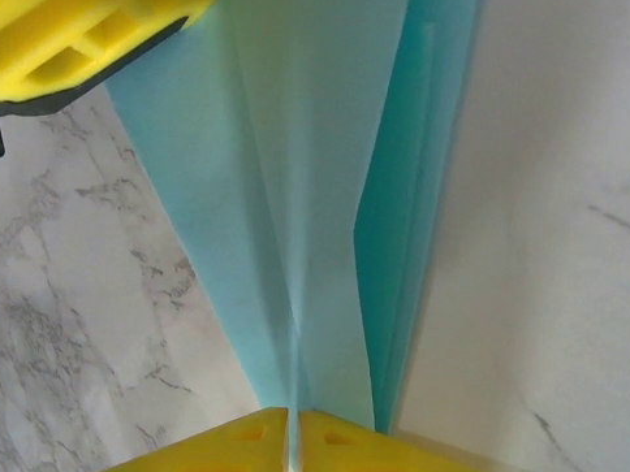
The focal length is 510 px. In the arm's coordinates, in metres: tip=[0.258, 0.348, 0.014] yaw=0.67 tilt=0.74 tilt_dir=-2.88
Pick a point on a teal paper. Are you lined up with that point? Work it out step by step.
Teal paper: pixel (398, 207)
Where the gripper would land if lowered vertically: (306, 429)
Offset right in the image ≈ 0.017 m
Offset up in the image ≈ 0.043 m
Image right, in the arm's axes = (cos(yaw), sin(yaw)) = (cos(0.67), sin(0.67)) = (0.784, 0.621)
Image up, in the arm's axes = (-sin(yaw), cos(yaw)) = (-0.621, 0.784)
Move = offset right * image right + offset up * image up = 0.017 * (0.784, 0.621) + 0.043 * (-0.621, 0.784) = (-0.013, 0.044) m
Goal = tip + move = (0.258, 0.348) + (-0.013, 0.044) = (0.245, 0.392) m
Length of the move = sqrt((-0.013)^2 + 0.044^2) = 0.046 m
Lined up (within 0.02 m)? 0.046 >= 0.02, so no
